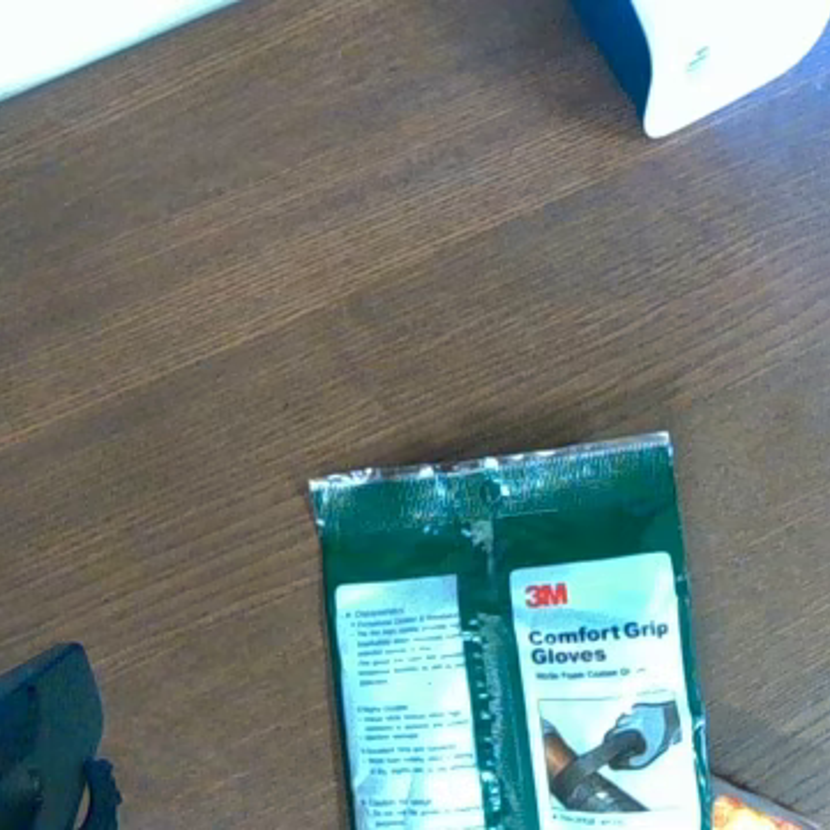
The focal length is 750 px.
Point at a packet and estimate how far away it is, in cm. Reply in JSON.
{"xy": [503, 561], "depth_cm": 28.4}
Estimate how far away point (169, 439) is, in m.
0.31
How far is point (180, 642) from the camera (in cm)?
30.1
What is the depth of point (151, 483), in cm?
31.0
